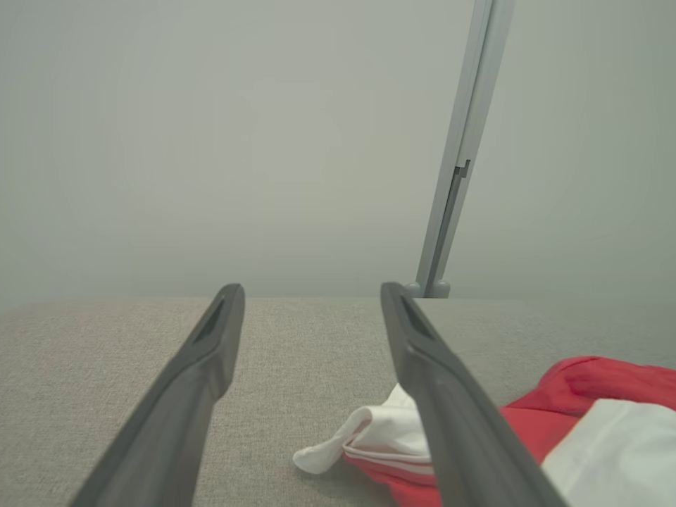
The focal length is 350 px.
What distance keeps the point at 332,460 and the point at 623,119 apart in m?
0.830

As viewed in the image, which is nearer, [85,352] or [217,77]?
[85,352]

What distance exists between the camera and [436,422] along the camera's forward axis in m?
0.068

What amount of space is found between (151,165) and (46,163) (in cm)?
18.0

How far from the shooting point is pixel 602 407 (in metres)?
0.197

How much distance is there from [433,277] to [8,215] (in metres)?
0.851

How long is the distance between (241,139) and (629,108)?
0.732m

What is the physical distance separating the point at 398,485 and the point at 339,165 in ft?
1.786

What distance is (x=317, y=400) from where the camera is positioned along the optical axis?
0.869ft

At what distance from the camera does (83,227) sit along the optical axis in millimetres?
618

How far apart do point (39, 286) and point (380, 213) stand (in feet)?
2.317

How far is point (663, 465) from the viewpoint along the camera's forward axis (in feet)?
0.523

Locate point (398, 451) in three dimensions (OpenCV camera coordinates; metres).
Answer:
(0.032, 0.104, 0.177)

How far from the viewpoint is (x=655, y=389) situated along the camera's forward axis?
220mm

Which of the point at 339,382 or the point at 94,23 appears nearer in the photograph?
the point at 339,382

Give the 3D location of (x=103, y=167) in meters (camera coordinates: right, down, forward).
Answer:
(-0.411, -0.151, 0.584)

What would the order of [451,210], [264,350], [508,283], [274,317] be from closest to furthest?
[264,350] → [274,317] → [451,210] → [508,283]

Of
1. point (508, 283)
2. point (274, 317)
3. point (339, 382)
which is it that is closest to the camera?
point (339, 382)

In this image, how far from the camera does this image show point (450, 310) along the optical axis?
0.430 metres

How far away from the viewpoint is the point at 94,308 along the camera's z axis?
377mm

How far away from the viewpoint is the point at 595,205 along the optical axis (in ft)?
2.478

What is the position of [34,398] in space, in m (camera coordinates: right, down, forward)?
(-0.234, 0.112, 0.242)

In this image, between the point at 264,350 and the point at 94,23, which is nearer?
the point at 264,350
